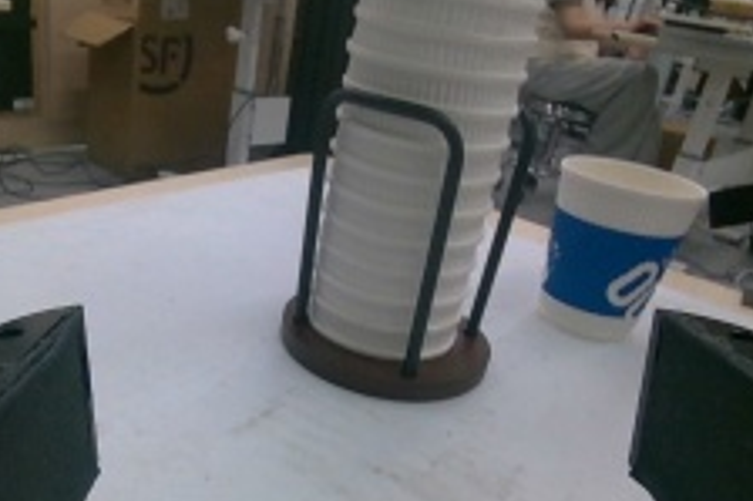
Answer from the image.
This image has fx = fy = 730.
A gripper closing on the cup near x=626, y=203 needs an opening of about 6.3 cm.
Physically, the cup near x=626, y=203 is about 10.9 cm in length.
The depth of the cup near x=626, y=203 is 38.6 cm.
